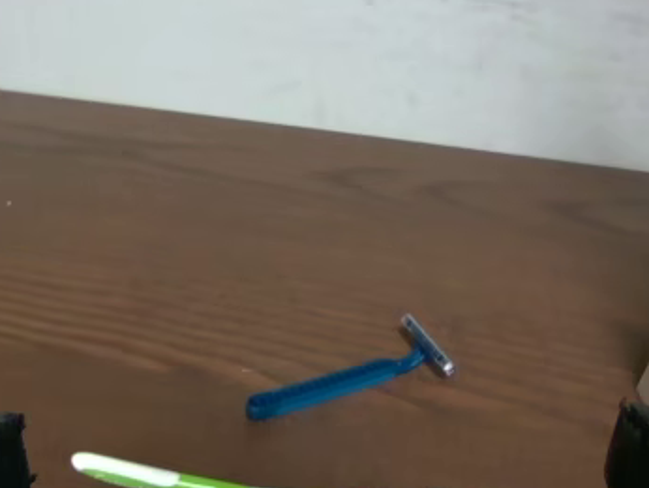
> Looking down from my wrist, is the blue razor off to my left? (Y/N)
Y
> How far does the arm still need to advance before the fingertips are even with the blue razor in cm? No need to be exact. Say it as you would aloud.
seventeen centimetres
